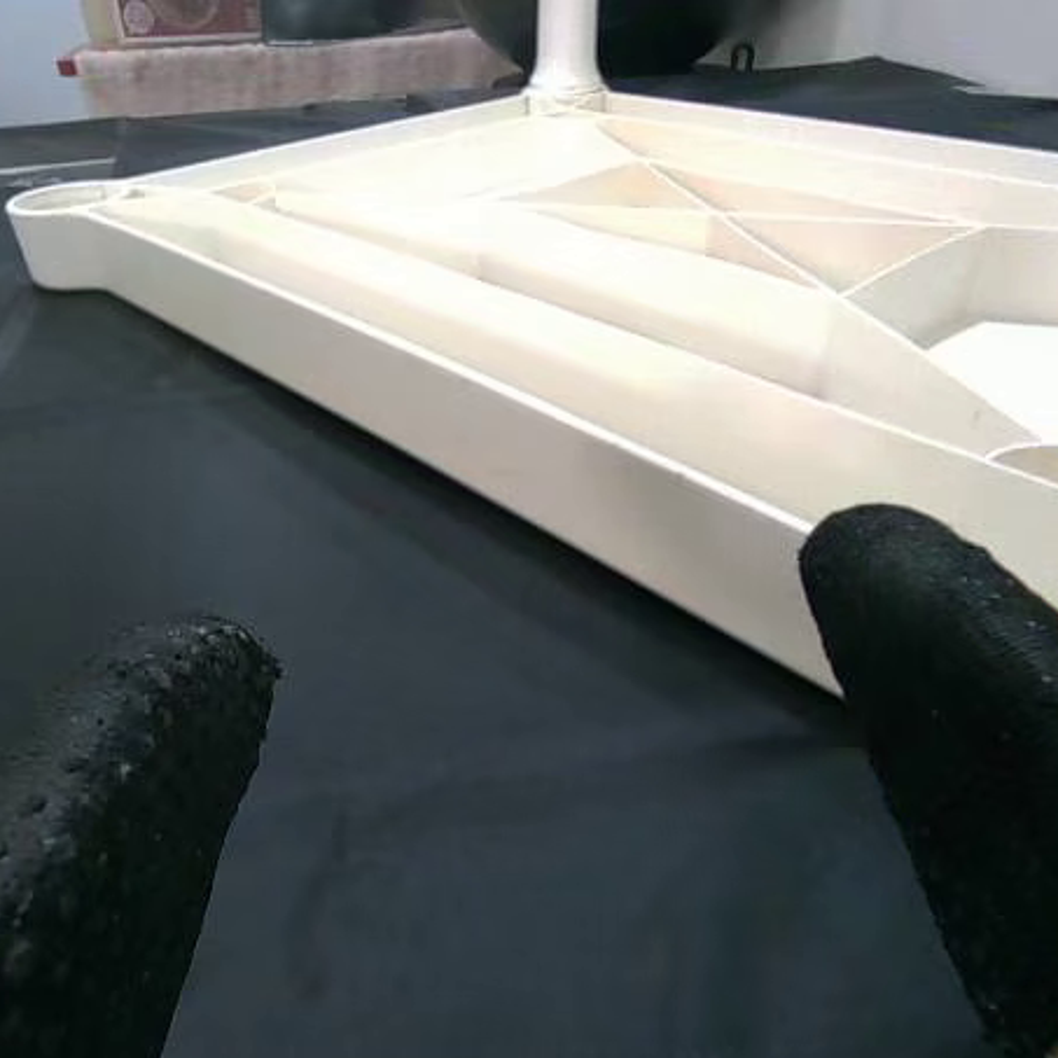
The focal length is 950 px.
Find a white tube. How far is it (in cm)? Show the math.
Pixel: (566, 71)
Endpoints: (538, 50), (596, 50)
Span in the image = 596 - 538 = 58 px
Actual span ≈ 3.2 cm
Distance from the camera = focal length · actual span / span in the image = 950 · 3.2 / 58 = 52.4 cm
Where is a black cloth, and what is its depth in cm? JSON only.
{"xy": [566, 862], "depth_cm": 17.8}
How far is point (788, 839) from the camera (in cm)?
18.0
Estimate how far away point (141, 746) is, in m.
0.073
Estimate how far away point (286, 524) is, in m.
0.276
